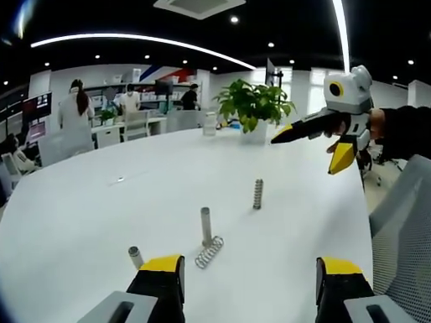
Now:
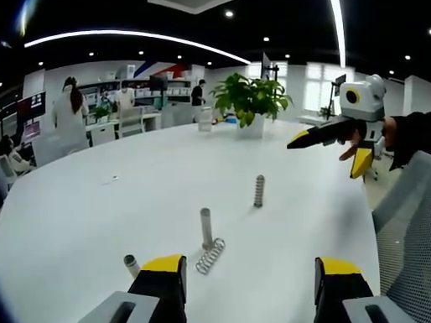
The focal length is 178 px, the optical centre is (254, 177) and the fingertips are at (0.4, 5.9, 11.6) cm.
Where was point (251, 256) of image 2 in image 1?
[248, 253]
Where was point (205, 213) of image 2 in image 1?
[205, 212]
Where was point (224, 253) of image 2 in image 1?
[222, 250]
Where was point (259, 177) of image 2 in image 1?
[258, 180]
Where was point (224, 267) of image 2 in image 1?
[222, 264]
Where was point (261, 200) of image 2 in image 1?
[259, 203]
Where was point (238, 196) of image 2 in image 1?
[238, 198]
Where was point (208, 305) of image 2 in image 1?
[207, 302]
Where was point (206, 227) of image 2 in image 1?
[206, 225]
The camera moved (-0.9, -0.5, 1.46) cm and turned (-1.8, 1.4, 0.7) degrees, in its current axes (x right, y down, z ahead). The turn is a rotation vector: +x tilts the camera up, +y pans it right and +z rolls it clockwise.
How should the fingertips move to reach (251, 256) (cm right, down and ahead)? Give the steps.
Same point in image 1: (248, 253)
Lens distortion: small
Corrected for the turn = (248, 253) rotated by (1.8, -1.4, -0.7) degrees = (245, 247)
Disparity in y = 247 - 256 = -9 px, too small to triangulate
Depth by eye ≈ 20.7 cm
Right of the camera ≈ -0.3 cm
Down from the camera ≈ 9.9 cm
Offset = (right, down, depth) - fingertips = (-0.3, 9.9, 20.7) - (0.4, 5.9, 11.6) = (-0.7, 4.0, 9.1) cm
Would the fingertips close on that exact spot? no
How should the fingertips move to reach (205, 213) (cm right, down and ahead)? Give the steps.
Same point in image 1: (205, 212)
Lens distortion: small
Corrected for the turn = (205, 212) rotated by (1.8, -1.4, -0.7) degrees = (201, 207)
Disparity in y = 207 - 213 = -6 px, too small to triangulate
Depth by eye ≈ 18.9 cm
Right of the camera ≈ -5.5 cm
Down from the camera ≈ 4.0 cm
Offset = (right, down, depth) - fingertips = (-5.5, 4.0, 18.9) - (0.4, 5.9, 11.6) = (-5.9, -1.9, 7.3) cm
Would the fingertips close on that exact spot? no
